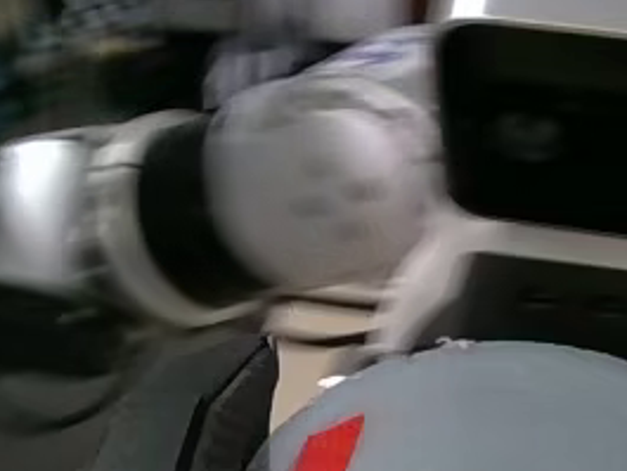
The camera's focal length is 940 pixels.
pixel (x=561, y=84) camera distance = 4.4 inches
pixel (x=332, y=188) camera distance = 9.6 inches
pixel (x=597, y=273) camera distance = 5.4 inches
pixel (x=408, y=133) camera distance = 9.5 inches
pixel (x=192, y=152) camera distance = 10.4 inches
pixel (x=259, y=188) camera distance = 9.9 inches
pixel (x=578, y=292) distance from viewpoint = 5.3 inches
